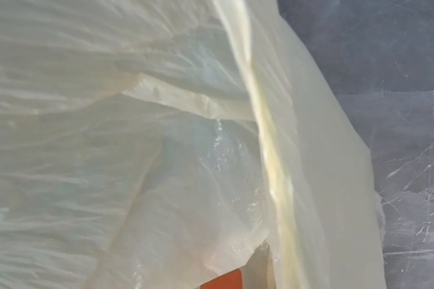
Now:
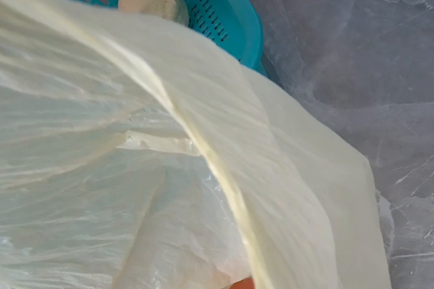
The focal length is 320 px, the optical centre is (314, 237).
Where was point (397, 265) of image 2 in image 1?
[387, 262]
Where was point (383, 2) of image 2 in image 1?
out of view
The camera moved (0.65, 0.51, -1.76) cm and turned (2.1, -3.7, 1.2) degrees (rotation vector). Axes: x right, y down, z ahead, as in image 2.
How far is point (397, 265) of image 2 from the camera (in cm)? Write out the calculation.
Match in image 1: (387, 262)
Lens distortion: small
Without the rotation = (387, 262) rotated by (-2.1, 3.7, -1.2) degrees = (410, 273)
Shift in x = 410 − 397 = 13 px
Pixels from centre = 410 − 314 = 96 px
Depth = (focal length × move right − pixels from centre × move ahead) ÷ shift = (320 × 0.65 − 96 × (-1.76)) ÷ 13 = (208 − (-168.96)) ÷ 13 = 376.96 ÷ 13 = 29.0 cm
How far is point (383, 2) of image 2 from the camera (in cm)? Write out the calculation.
Match in image 1: out of view, so can't triangulate
Depth by eye ≈ 30.3 cm
